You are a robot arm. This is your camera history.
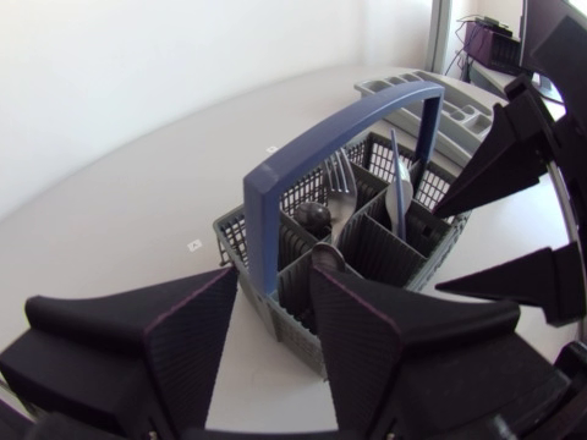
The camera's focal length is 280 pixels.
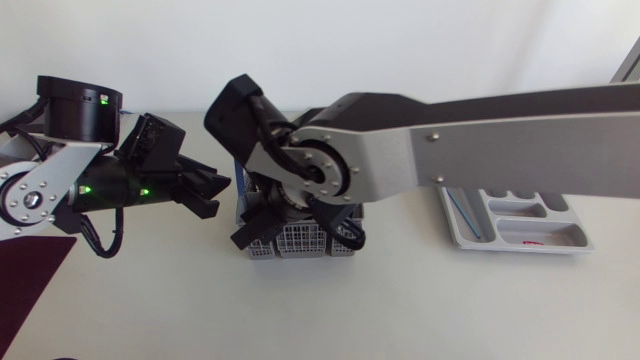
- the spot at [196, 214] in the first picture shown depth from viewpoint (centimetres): 39.4
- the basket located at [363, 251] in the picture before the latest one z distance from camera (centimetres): 25.6
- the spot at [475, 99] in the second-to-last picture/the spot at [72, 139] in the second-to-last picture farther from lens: spot at [475, 99] in the second-to-last picture
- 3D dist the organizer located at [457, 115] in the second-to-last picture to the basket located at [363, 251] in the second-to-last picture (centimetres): 47.9
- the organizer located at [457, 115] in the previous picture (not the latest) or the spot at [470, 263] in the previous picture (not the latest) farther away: organizer located at [457, 115] in the previous picture (not the latest)
